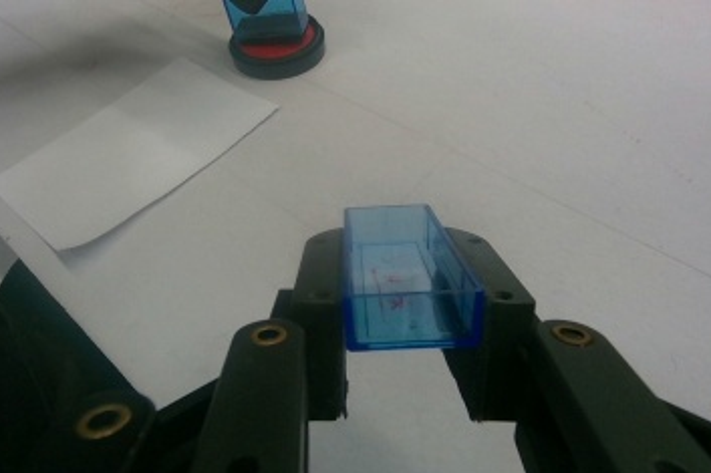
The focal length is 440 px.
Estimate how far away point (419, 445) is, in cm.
16.5
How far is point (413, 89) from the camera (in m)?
0.289
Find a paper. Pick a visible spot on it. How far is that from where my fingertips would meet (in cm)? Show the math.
Where the fingertips would meet: at (388, 266), depth ≈ 11.2 cm
Paper: at (148, 141), depth ≈ 27.3 cm
Ahead = object depth - fingertip depth = 27.3 - 11.2 = 16.1 cm
Right of the fingertips ≈ -13.7 cm
Down from the fingertips ≈ -6.8 cm
Distance = sqrt(ahead^2 + right^2 + down^2) = sqrt(16.1^2 + (-13.7)^2 + (-6.8)^2) = 22.2 cm
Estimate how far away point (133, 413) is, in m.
0.058
